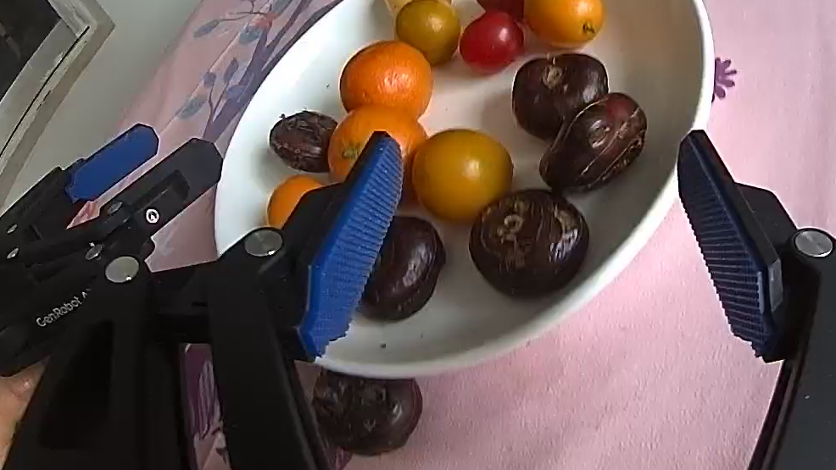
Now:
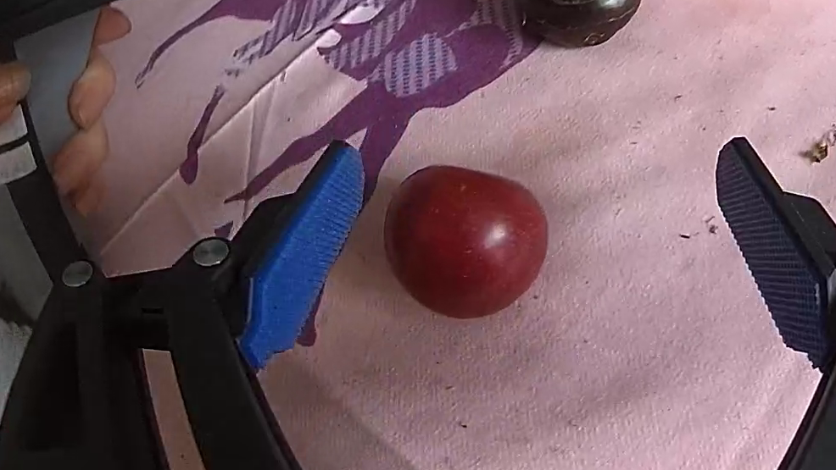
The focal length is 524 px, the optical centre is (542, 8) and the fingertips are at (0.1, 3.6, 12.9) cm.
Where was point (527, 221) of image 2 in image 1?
out of view
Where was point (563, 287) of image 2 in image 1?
out of view
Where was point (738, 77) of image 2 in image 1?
[529, 468]
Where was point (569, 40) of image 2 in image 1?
[369, 451]
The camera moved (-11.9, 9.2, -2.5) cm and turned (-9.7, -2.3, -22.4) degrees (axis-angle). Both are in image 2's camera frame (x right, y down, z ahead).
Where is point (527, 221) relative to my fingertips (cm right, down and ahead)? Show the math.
Same point in image 1: out of view, so can't triangulate
Depth ≈ 11.7 cm
Right of the camera ≈ -0.3 cm
Down from the camera ≈ 5.1 cm
Offset = (right, down, depth) - fingertips = (-0.3, 5.1, 11.7) - (0.1, 3.6, 12.9) = (-0.4, 1.5, -1.2) cm
Would the fingertips close on that exact spot? maybe
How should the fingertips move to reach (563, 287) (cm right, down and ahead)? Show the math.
Same point in image 1: out of view, so can't triangulate
Depth ≈ 12.7 cm
Right of the camera ≈ 0.6 cm
Down from the camera ≈ 7.5 cm
Offset = (right, down, depth) - fingertips = (0.6, 7.5, 12.7) - (0.1, 3.6, 12.9) = (0.5, 3.9, -0.2) cm
Would the fingertips close on that exact spot? no
